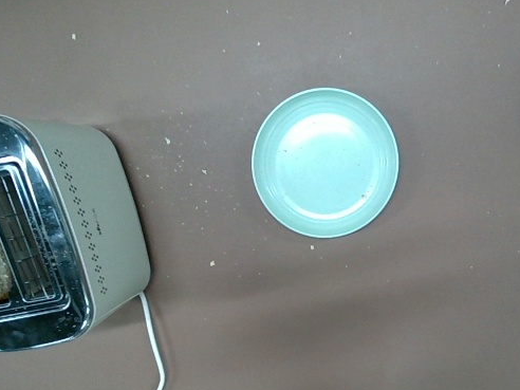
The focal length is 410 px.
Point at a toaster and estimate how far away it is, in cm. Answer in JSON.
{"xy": [51, 189], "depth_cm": 41.4}
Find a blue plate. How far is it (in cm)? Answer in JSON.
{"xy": [326, 149], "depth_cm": 56.6}
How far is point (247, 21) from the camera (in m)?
0.534
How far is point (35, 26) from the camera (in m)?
0.541
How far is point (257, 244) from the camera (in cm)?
60.5
